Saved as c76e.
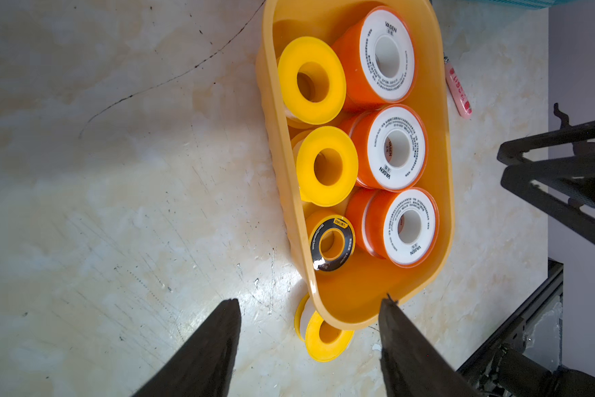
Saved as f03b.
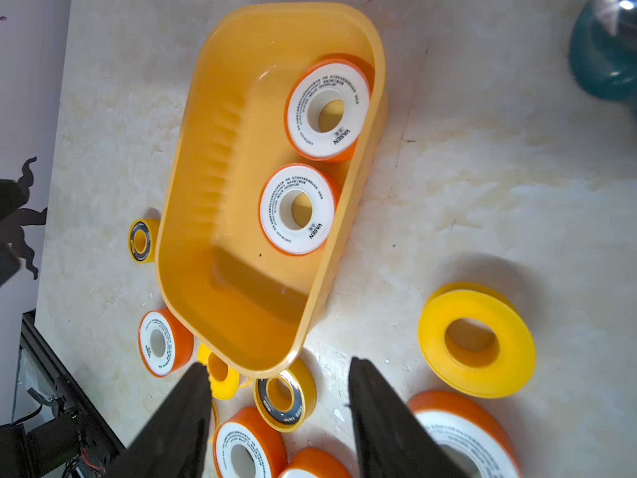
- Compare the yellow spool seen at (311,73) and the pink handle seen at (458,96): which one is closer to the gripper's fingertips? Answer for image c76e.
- the yellow spool
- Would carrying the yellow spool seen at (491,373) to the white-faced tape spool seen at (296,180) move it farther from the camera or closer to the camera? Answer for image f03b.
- farther
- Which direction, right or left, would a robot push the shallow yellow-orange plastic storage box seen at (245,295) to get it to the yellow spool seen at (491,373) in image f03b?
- right
